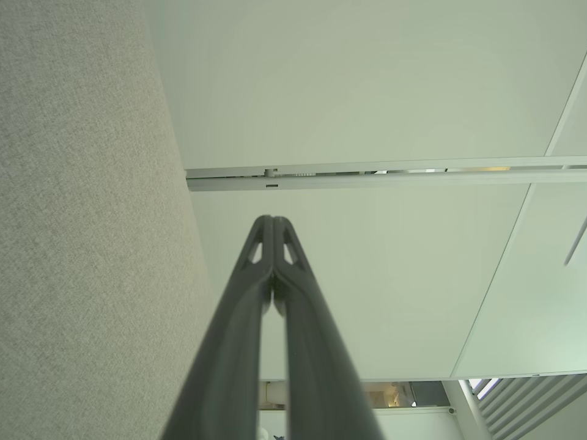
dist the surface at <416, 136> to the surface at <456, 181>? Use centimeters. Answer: Close to 17.8 cm.
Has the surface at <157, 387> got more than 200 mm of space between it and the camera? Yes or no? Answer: Yes
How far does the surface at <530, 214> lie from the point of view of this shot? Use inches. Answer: Maybe 35.5 in.
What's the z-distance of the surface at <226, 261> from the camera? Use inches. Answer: Around 39.3 in.
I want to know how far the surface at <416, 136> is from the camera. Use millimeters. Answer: Somewhere near 781 mm.
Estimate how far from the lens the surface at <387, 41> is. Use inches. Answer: I'd estimate 26.2 in.
